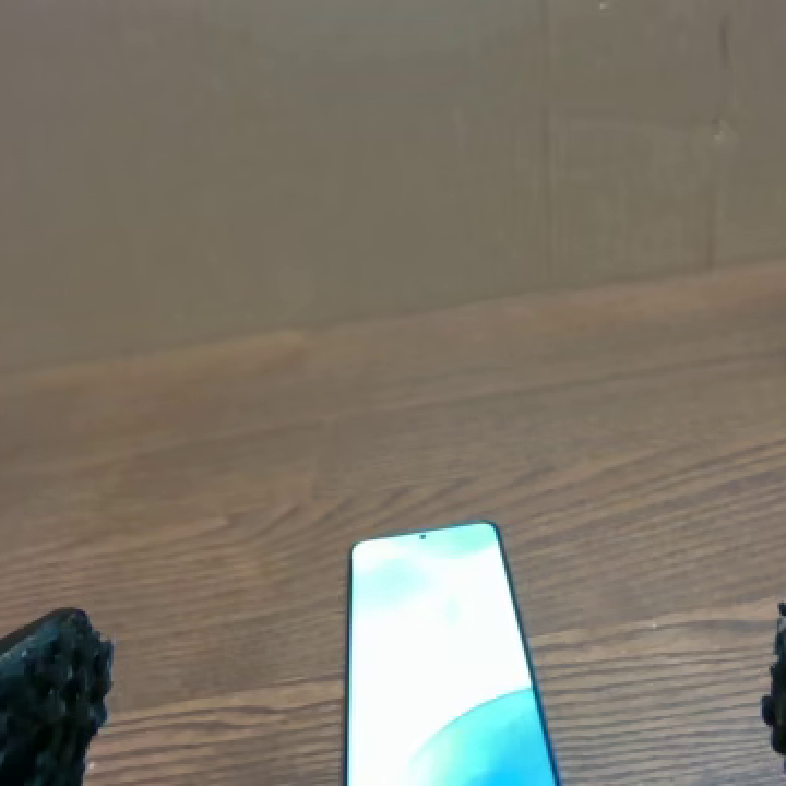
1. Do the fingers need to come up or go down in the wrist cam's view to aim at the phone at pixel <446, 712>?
down
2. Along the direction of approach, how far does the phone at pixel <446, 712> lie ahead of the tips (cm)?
11.6 cm
